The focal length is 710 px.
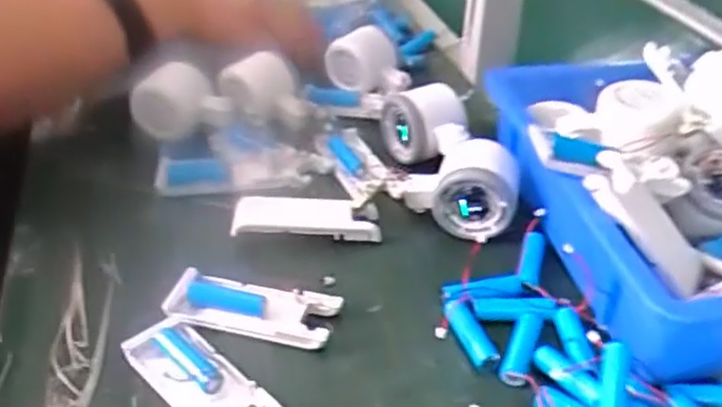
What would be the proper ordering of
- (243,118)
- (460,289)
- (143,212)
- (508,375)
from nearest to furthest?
(508,375)
(460,289)
(143,212)
(243,118)

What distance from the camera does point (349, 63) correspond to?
67.6cm

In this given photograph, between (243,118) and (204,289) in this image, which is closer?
(204,289)

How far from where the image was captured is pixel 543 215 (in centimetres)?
47.5

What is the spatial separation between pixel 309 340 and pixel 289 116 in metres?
0.257

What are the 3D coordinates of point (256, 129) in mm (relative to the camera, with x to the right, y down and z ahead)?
(-89, -63, 607)

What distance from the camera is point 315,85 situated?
0.673m

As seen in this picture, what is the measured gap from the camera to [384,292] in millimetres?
466

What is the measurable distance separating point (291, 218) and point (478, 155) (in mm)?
144

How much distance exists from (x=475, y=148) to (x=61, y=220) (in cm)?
30.7

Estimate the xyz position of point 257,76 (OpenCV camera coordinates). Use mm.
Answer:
(-89, -110, 611)

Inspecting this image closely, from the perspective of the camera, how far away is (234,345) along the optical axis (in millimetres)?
435

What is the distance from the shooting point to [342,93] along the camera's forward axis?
2.174ft

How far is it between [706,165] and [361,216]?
9.56 inches

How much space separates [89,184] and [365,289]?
25.0 centimetres

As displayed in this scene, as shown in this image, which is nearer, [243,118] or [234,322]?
[234,322]

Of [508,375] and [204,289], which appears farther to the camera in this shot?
[204,289]

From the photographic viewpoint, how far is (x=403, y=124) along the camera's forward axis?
56.9cm

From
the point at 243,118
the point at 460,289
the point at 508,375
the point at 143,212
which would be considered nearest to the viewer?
the point at 508,375

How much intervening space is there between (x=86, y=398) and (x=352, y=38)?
40.2cm

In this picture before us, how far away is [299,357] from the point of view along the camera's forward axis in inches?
16.75

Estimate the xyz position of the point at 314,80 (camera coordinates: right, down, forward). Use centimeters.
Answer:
(-4.4, -11.7, 67.5)

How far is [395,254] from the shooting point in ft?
1.629
